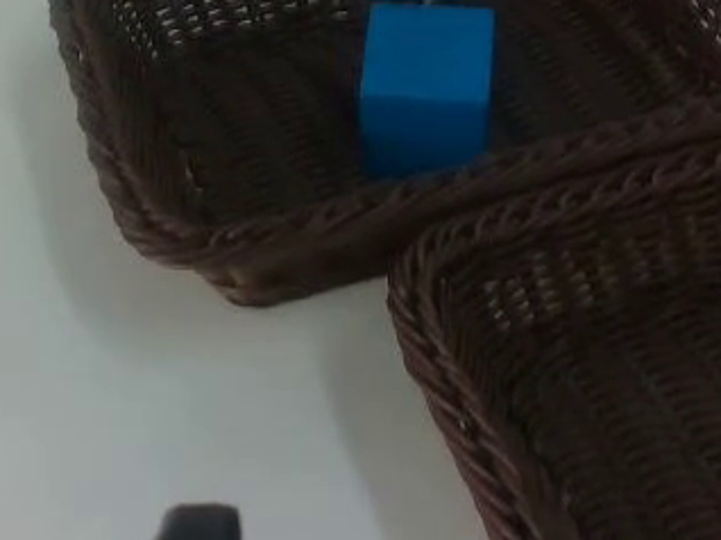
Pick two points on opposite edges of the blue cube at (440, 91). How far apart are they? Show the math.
Physical size ~ 4.8 cm
Edges: (361, 88), (488, 93)
Size in pixels = sqrt((488 - 361)**2 + (93 - 88)**2) = 127 px
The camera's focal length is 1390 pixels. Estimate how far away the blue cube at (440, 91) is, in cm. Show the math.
Depth = focal length * physical size / size in pixels = 1390 * 4.8 / 127 = 52.5 cm
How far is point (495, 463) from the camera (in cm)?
42.6
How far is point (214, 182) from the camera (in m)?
0.572
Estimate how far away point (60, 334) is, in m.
0.548
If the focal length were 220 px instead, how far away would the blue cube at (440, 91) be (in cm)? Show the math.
Depth = focal length * physical size / size in pixels = 220 * 4.8 / 127 = 8.3 cm
